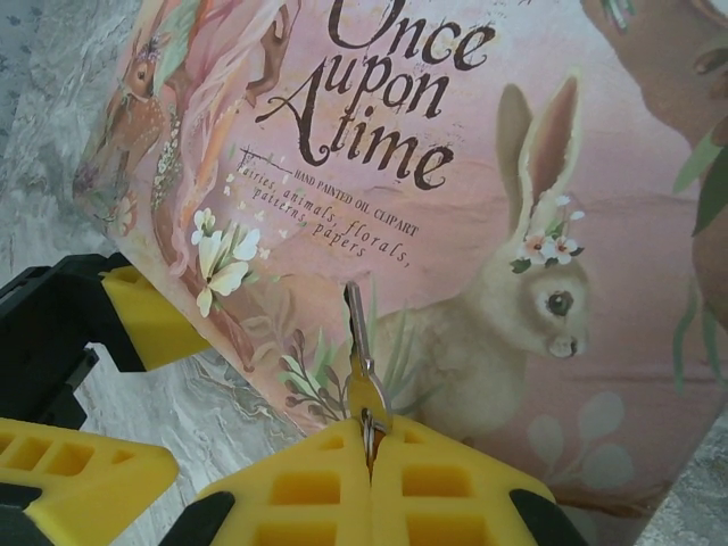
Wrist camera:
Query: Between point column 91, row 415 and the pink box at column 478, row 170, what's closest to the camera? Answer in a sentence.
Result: Measured from the camera, the closer of point column 91, row 415 and the pink box at column 478, row 170 is the pink box at column 478, row 170.
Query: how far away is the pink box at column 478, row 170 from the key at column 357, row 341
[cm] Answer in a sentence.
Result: Measured in 3D, the distance from the key at column 357, row 341 to the pink box at column 478, row 170 is 4.4 centimetres.
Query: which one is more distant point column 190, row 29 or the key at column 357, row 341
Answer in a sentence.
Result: For point column 190, row 29 versus the key at column 357, row 341, the deeper object is point column 190, row 29.
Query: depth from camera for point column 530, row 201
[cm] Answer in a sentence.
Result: The camera is separated from point column 530, row 201 by 8.6 centimetres.
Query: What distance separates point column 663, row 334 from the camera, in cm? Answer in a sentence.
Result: The distance between the lens and point column 663, row 334 is 7.0 centimetres.
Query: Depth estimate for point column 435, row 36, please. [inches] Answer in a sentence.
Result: Point column 435, row 36 has a depth from the camera of 4.2 inches.
